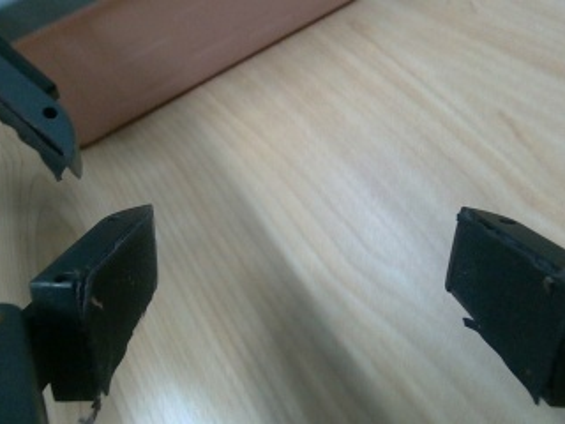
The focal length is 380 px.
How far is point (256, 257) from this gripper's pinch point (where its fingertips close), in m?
0.062

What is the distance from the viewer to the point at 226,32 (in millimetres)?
226

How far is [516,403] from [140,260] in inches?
5.03

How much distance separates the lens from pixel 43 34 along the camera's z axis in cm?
17.1

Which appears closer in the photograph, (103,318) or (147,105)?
(103,318)

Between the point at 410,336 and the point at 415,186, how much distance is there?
6.8cm

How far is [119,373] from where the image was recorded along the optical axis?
152 millimetres

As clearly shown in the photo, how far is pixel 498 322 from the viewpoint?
8.1cm

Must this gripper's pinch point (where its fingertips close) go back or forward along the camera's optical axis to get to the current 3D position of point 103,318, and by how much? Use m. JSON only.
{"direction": "back", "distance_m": 0.047}

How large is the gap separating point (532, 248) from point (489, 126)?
13.4cm

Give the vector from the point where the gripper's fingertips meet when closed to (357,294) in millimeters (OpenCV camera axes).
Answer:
(27, 24, 42)

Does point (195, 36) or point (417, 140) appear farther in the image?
point (195, 36)

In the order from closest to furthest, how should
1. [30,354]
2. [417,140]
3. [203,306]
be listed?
[30,354] → [203,306] → [417,140]

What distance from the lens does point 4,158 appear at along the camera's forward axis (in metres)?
0.238

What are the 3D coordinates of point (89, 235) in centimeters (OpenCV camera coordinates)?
(-3.8, 0.5, 7.3)

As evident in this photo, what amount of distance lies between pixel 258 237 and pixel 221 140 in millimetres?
68

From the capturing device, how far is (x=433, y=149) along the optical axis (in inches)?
7.37

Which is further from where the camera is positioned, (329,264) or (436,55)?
(436,55)

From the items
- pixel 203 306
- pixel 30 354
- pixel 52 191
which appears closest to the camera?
pixel 30 354

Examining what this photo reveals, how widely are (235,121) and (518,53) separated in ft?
0.518

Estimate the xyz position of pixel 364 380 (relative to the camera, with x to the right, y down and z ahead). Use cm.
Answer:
(2.9, 6.0, 13.8)

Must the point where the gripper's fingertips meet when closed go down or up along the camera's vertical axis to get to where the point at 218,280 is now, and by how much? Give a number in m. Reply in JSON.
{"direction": "down", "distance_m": 0.022}

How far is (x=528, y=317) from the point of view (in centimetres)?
7.3

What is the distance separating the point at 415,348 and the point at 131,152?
0.180 metres

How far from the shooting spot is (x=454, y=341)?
0.461 feet

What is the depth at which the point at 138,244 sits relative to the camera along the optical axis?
0.080 meters

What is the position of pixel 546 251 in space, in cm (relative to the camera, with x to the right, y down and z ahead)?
(4.9, 0.7, 7.4)
